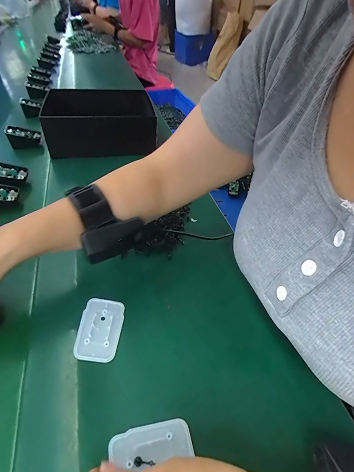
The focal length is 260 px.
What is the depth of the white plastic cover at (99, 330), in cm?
28.9
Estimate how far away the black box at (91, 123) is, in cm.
60.1
